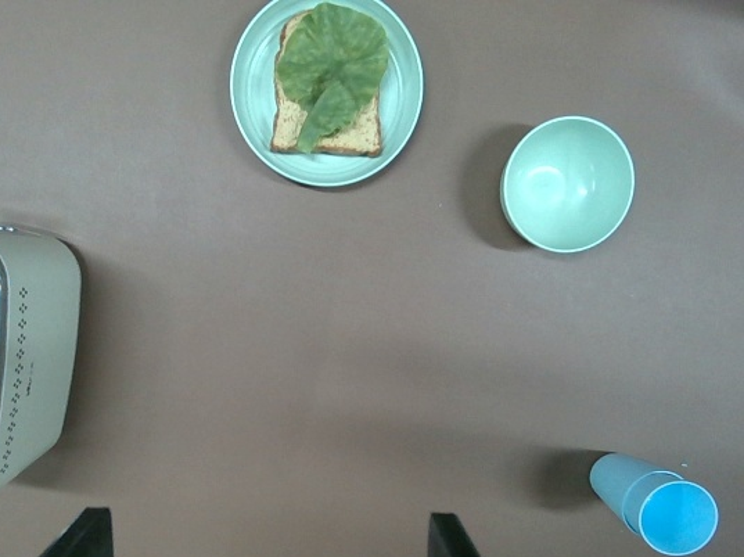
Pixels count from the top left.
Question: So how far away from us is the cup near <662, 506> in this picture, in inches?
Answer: 21.5 in.

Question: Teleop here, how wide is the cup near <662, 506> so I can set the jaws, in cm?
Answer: 7.2 cm.

